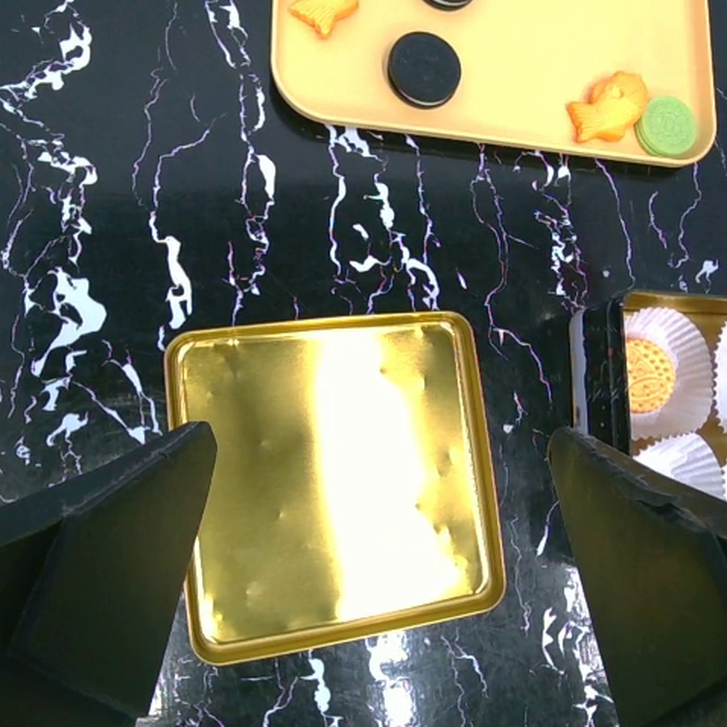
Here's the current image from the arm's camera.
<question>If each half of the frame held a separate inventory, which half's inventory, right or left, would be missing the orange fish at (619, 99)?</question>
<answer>left</answer>
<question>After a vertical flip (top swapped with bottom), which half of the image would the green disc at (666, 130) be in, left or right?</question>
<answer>right</answer>
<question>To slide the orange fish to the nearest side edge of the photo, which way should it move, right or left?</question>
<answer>right</answer>
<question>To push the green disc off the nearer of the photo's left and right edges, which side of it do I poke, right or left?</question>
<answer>left</answer>
